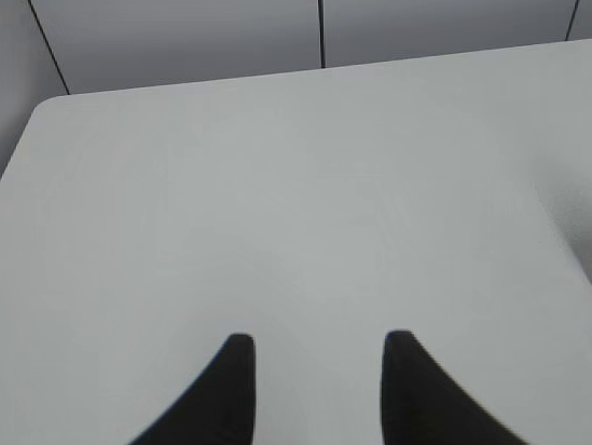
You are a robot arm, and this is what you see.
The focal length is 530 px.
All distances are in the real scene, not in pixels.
Between point (583,368) and point (285,46), the distance is 0.59 m.
Relative to the camera, point (583,368) sits at a depth of 0.39 m.
Point (208,85) sits 0.72 m from the camera.
The depth of point (285,46) is 0.79 m.
From the lens, point (168,383) is about 0.41 m away.
The segment joining point (532,290) and point (168,383) has a length of 0.30 m.
Straight-line distance, point (393,79) to point (96,224): 0.41 m.
Between point (393,79) and point (532,290), the one lying at greater depth is point (393,79).
